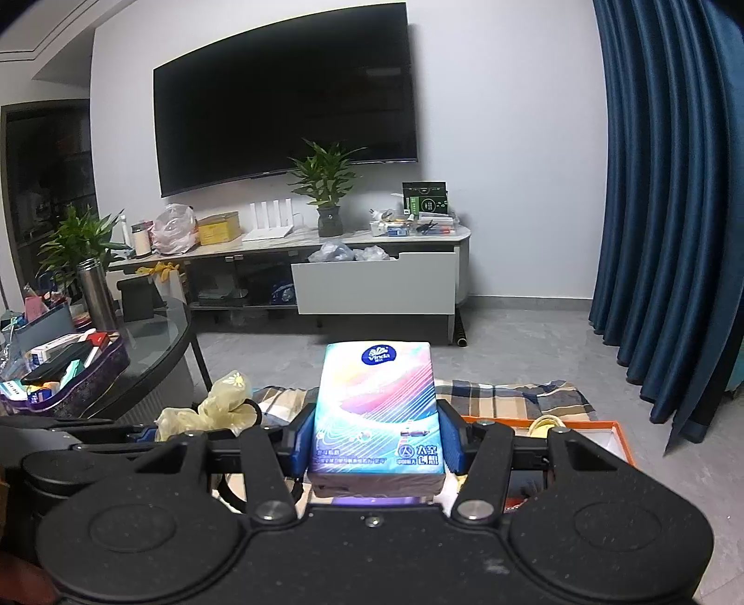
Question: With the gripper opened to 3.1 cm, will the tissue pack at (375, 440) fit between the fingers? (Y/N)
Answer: N

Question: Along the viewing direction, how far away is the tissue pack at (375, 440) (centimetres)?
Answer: 11.6

